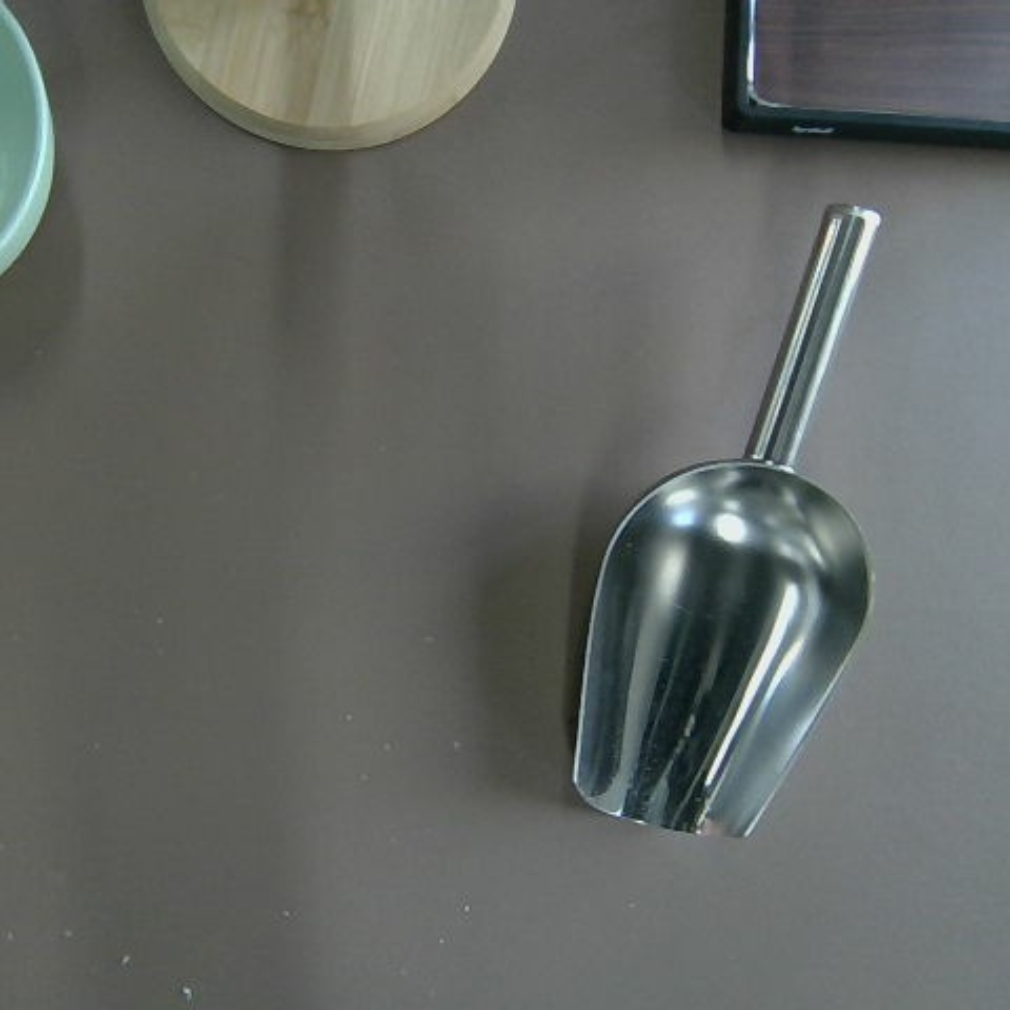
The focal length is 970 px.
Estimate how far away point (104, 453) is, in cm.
38.1
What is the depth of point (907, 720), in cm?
38.4
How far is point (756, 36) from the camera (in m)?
0.384
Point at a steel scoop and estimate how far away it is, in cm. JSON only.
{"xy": [733, 590], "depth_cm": 36.5}
